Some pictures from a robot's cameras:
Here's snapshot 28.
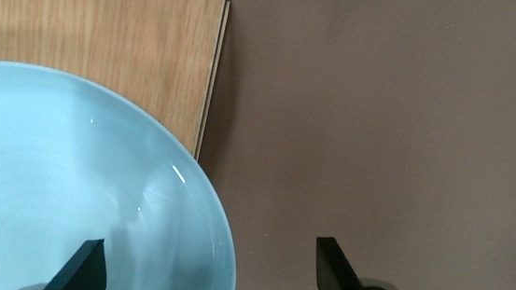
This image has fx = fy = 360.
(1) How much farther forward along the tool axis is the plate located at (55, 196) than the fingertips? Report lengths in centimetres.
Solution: 0.6 cm.
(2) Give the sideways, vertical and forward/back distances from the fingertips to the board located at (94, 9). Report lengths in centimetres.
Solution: Left by 4.9 cm, then up by 10.4 cm, then forward by 0.0 cm.
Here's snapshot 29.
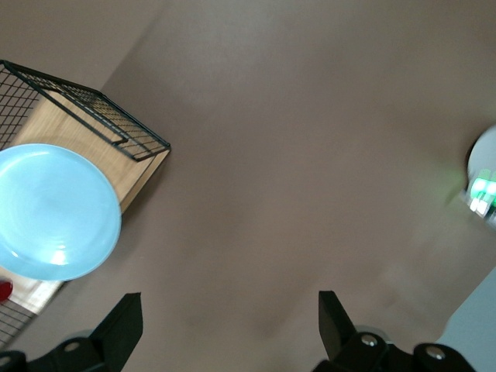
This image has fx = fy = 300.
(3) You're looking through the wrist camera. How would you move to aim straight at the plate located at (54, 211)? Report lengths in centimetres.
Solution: Left by 24.8 cm, then up by 0.1 cm.
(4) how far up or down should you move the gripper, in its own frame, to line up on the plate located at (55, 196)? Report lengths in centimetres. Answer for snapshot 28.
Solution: Up by 2.1 cm.
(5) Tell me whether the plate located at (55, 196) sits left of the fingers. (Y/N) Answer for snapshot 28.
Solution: Y.
